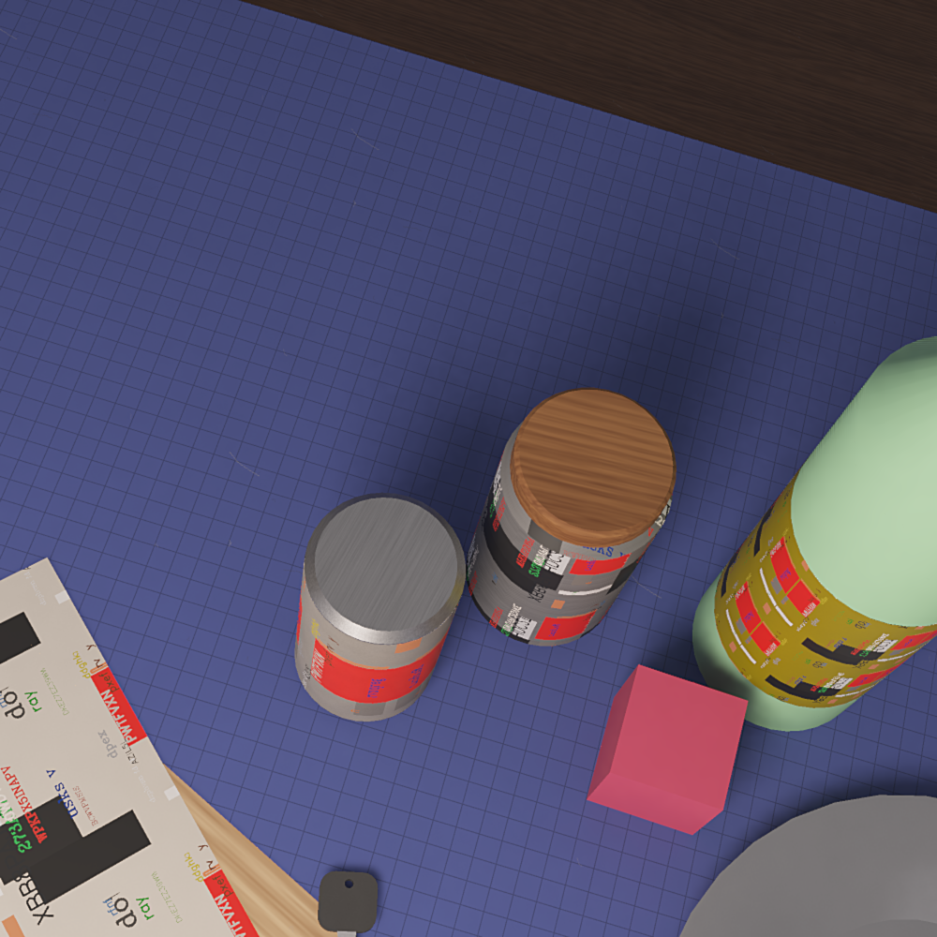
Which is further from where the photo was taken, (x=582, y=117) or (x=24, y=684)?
(x=582, y=117)

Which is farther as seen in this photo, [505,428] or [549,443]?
[505,428]

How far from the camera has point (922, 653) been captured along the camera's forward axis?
0.80 m

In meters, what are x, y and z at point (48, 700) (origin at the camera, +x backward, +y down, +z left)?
(-0.732, 0.106, 0.191)

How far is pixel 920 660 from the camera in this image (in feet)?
2.62

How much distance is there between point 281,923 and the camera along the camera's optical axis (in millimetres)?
705

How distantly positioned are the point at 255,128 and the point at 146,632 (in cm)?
29.2

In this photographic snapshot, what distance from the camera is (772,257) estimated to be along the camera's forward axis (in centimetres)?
88.7

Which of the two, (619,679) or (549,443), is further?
(619,679)

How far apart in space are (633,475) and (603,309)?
0.21 m

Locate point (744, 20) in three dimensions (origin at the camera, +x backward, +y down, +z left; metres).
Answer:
(-1.829, -0.510, -0.314)

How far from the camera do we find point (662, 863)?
0.74 m

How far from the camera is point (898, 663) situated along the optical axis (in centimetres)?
69.3

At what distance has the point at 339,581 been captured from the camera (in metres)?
0.65

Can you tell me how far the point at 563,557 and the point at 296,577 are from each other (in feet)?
0.53

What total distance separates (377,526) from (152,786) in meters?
0.17

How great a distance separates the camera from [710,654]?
0.76 m
